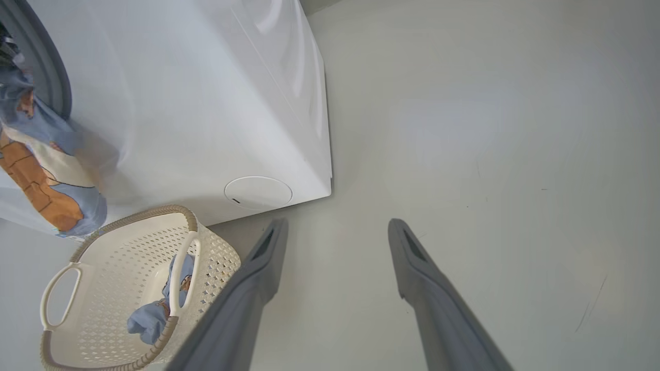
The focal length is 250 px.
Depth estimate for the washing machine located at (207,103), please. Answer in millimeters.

264 mm

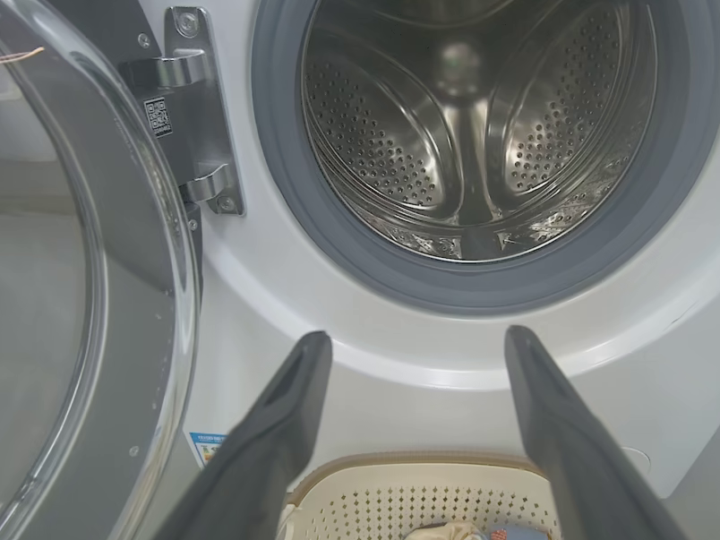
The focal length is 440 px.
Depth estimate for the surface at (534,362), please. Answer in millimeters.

87 mm

